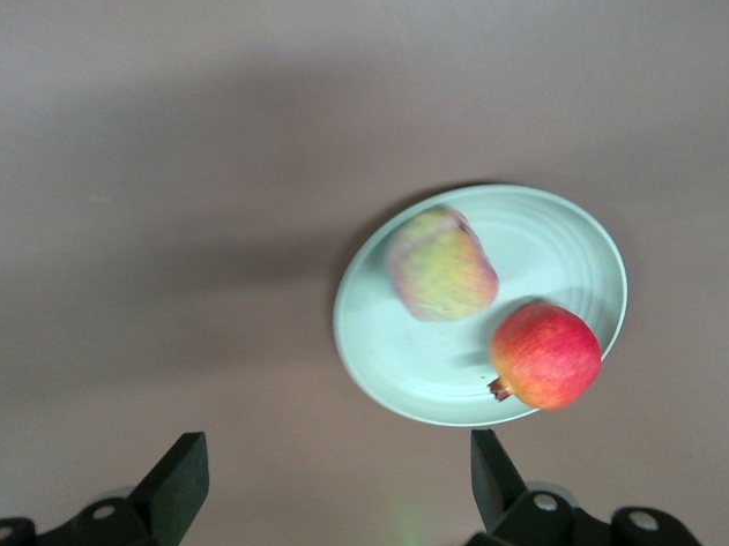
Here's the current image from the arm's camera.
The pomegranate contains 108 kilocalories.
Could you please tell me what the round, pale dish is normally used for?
It is normally used for holding or serving food.

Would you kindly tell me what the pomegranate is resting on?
The pomegranate is resting on a pale green plate.

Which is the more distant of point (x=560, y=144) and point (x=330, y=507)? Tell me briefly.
Point (x=330, y=507) is deeper.

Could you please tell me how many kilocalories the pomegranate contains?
The pomegranate contains 108 kilocalories.

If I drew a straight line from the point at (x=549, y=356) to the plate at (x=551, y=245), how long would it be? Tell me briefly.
~8.4 centimetres

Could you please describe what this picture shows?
The picture shows a pale green plate holding a red pomegranate and a yellow-green and reddish fruit on a plain brownish-grey surface, with two black gripper fingers at the bottom edge.

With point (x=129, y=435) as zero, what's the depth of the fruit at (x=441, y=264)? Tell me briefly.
Close to -17.9 centimetres.

